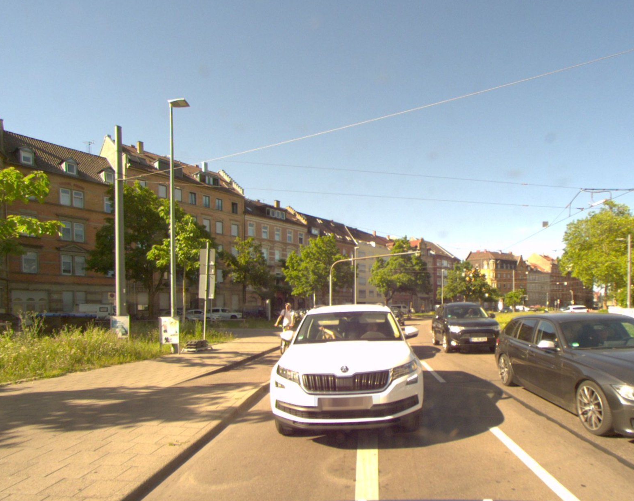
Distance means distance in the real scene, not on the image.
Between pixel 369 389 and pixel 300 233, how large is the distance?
64.4 meters

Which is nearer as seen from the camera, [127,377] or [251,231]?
[127,377]

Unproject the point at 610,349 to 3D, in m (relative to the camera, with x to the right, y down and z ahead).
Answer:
(4.63, 1.51, 5.12)

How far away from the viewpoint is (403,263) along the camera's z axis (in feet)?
183

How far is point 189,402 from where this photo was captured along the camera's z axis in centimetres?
666

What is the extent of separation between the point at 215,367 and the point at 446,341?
7.20m

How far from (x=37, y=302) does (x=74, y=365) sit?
126 ft

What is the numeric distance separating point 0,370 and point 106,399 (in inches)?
130

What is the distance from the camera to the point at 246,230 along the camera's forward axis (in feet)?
196

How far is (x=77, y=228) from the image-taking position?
4459 cm

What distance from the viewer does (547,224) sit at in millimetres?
18692

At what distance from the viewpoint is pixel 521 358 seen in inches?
219

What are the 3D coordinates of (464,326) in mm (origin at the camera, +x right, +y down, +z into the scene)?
(4679, 2340, 10950)

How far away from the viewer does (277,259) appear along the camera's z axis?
6338cm

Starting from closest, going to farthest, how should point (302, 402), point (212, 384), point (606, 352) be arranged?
point (302, 402), point (606, 352), point (212, 384)

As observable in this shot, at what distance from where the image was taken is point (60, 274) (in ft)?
140

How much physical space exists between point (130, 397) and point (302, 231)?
61.1m

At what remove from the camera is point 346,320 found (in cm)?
557

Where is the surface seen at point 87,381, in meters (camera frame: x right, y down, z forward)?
(-5.01, 2.94, 8.57)

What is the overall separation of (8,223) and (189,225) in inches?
309

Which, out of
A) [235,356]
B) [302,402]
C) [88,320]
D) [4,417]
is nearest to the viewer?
[302,402]

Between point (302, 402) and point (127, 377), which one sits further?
point (127, 377)

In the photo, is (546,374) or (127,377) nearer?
(546,374)
